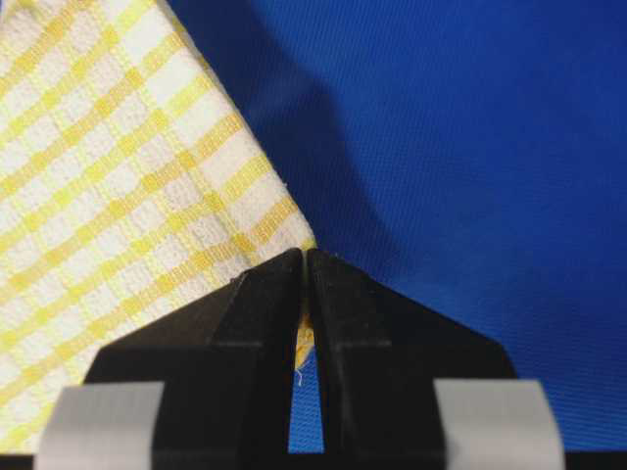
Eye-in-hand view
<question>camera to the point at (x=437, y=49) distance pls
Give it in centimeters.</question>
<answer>Roughly 21 cm</answer>
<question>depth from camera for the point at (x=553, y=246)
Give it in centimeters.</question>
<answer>Roughly 20 cm</answer>
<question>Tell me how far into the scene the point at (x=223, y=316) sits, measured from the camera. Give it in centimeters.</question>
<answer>Roughly 10 cm</answer>
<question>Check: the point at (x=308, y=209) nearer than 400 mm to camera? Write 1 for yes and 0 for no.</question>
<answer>1</answer>
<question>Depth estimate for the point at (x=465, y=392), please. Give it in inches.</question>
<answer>Roughly 3 in</answer>
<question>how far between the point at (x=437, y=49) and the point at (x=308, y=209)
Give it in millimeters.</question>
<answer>Roughly 69 mm</answer>
